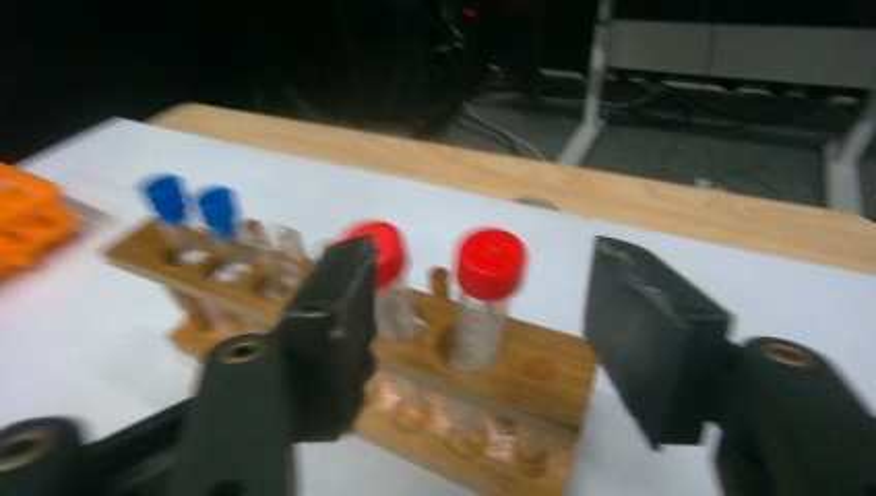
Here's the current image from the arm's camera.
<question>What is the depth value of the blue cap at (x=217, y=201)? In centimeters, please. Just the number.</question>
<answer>18.5</answer>
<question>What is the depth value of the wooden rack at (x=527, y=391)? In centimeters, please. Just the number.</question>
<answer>14.7</answer>
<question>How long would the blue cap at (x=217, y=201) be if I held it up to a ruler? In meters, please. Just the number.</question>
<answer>0.021</answer>
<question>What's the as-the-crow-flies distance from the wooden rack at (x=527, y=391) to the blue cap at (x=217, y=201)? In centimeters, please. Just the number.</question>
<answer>14.3</answer>
